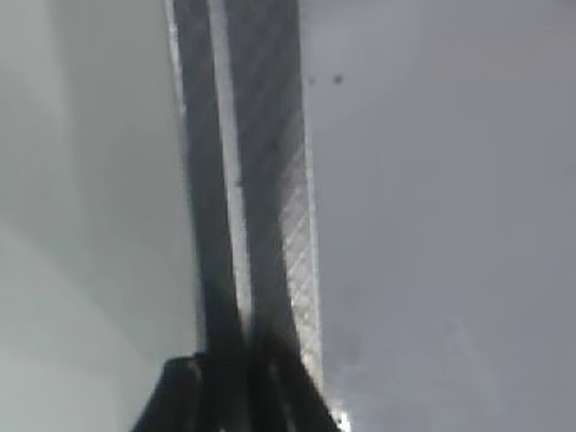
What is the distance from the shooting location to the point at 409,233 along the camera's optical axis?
0.136m

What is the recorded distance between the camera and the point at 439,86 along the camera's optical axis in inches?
4.97

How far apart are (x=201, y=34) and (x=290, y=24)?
0.013m

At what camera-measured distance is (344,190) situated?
5.15 inches

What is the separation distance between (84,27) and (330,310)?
6.2 centimetres

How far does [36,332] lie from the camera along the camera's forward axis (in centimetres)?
13.3

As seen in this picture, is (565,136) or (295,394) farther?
(565,136)

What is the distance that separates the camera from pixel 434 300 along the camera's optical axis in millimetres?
143

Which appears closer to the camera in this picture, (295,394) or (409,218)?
(295,394)

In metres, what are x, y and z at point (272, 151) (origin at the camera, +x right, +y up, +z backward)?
(-0.002, 0.009, -0.119)

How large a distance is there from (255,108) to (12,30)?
3.5 cm

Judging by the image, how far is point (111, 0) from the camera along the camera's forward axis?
0.112 metres

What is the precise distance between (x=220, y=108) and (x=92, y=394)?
0.187 ft

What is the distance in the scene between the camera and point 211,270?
126mm

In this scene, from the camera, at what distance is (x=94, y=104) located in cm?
11.8

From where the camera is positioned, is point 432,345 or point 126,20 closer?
point 126,20

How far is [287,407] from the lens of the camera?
100 mm

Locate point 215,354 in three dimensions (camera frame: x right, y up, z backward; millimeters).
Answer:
(-11, -20, -120)

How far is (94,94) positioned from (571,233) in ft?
0.266

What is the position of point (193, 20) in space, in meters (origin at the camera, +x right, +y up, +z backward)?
(-0.013, 0.027, -0.112)
